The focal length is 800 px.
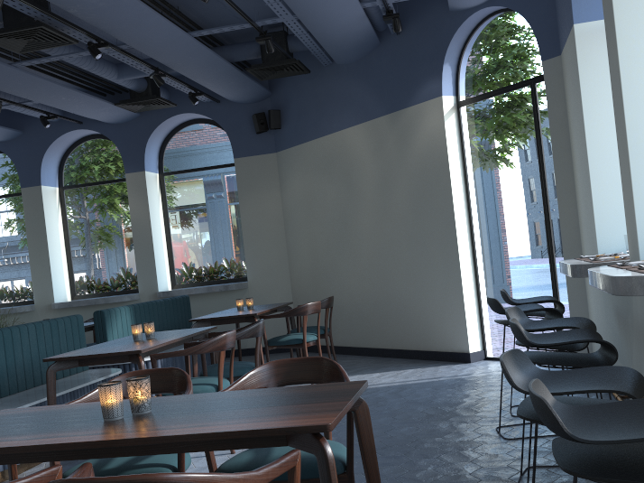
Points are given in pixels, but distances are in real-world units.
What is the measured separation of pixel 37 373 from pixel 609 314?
4337mm

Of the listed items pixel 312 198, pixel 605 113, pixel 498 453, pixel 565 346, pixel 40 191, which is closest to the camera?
pixel 565 346

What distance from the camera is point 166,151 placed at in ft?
38.1

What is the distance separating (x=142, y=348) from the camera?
518cm

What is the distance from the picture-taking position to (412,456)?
4.61 meters

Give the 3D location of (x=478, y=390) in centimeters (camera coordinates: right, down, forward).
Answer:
(127, 121, 643)

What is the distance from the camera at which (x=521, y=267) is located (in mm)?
7582

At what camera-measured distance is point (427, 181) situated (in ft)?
27.2

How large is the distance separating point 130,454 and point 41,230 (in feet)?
31.9

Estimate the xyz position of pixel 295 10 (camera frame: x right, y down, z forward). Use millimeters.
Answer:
(-237, -2064, 7231)

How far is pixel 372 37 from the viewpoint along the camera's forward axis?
8401 millimetres

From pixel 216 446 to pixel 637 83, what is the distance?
306 cm

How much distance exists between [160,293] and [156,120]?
94.1 inches

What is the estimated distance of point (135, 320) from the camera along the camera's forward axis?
812cm

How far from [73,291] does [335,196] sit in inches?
182

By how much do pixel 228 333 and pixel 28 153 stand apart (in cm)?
746

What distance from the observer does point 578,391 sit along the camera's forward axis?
7.12 feet

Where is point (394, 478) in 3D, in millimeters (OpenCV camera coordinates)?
(385, 1256, 4194)

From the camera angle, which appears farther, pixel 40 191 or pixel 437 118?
pixel 40 191

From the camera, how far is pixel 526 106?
739 cm

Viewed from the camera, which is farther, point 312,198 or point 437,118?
point 312,198

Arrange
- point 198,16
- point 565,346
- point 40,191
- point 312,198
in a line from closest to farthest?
point 565,346, point 198,16, point 312,198, point 40,191

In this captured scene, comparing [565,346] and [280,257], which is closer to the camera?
[565,346]
